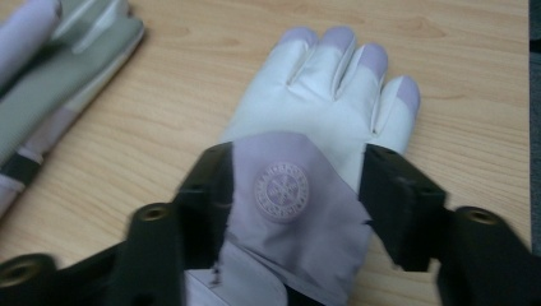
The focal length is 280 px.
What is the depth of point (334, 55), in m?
0.181
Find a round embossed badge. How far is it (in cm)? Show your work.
Location: (281, 190)
Edge pixels: (264, 211), (302, 169)
Size in the image = sqrt((302 - 264)^2 + (211 - 169)^2) = 57 px
Physical size: about 2.6 cm
Distance = focal length * physical size / size in the image = 280 * 2.6 / 57 = 12.8 cm
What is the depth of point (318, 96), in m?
0.165
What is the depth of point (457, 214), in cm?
6.5
